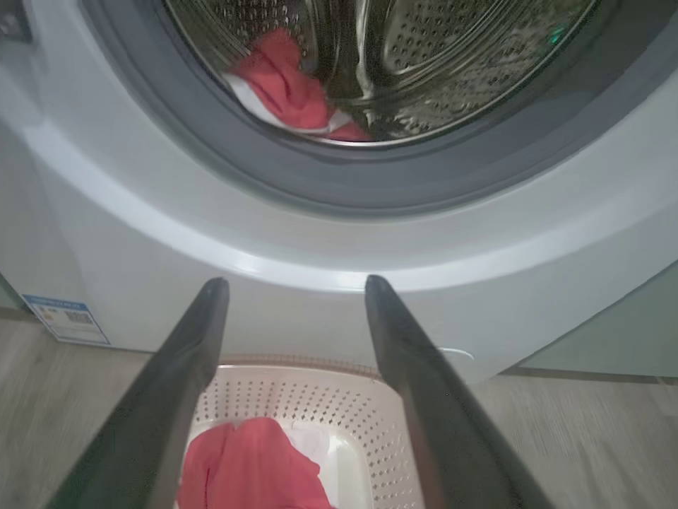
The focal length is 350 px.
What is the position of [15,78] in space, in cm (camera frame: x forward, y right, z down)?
(19.5, -20.0, -11.0)

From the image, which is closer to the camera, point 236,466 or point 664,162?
point 664,162

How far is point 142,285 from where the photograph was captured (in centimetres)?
33.1

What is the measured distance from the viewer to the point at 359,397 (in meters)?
0.419

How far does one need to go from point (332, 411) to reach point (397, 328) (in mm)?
418

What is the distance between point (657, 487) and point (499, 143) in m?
0.681

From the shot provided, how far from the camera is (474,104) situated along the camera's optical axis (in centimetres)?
29.2

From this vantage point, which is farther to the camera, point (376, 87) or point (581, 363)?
point (581, 363)

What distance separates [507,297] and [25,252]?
18.34 inches

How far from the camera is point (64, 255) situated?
11.67 inches

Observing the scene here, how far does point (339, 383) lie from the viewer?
0.405 meters

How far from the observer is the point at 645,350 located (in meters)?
0.508

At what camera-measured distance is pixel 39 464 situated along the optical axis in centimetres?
37.3

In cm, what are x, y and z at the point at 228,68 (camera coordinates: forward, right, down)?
(28.8, -9.2, -15.6)

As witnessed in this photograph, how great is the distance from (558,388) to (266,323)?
0.565 meters

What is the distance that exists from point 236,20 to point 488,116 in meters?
0.213

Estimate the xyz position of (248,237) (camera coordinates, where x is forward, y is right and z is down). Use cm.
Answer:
(30.8, -8.1, -1.5)

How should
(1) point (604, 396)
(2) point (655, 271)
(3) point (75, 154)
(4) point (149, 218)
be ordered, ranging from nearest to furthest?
(3) point (75, 154) < (4) point (149, 218) < (2) point (655, 271) < (1) point (604, 396)

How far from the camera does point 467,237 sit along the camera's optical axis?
317 mm

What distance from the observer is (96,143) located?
23.2cm

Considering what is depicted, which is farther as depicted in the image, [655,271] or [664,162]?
[655,271]

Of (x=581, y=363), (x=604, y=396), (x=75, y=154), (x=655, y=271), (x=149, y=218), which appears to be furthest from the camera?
(x=604, y=396)

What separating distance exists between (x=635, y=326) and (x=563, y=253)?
0.244 m
